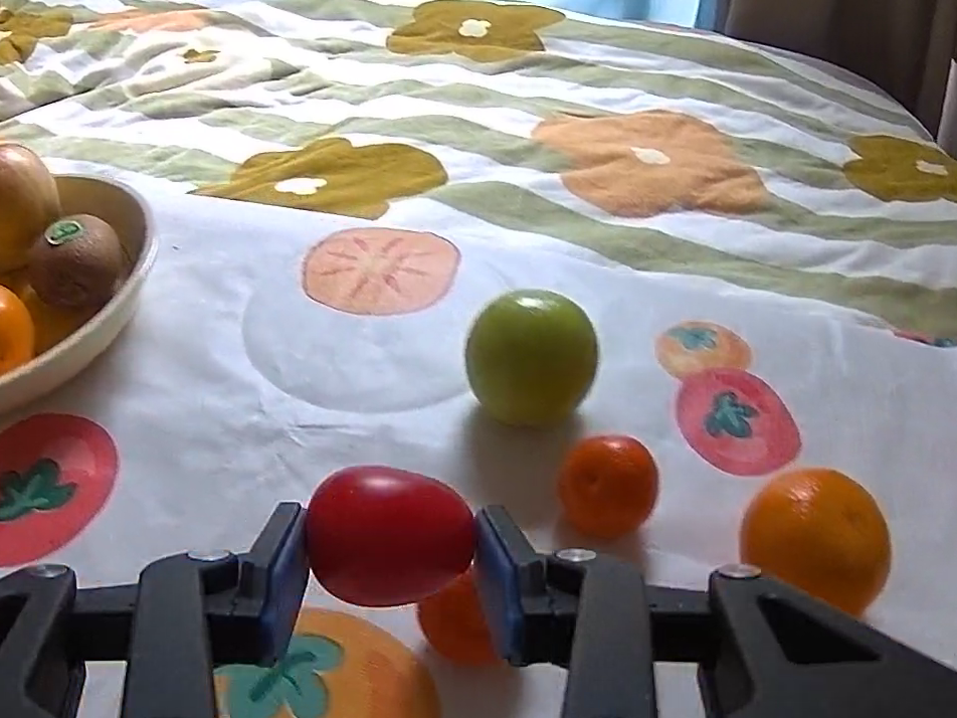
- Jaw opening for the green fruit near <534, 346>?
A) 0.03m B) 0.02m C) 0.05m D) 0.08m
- C)
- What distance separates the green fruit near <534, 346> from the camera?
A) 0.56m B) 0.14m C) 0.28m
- C)
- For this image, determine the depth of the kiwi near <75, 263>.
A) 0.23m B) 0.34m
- B)
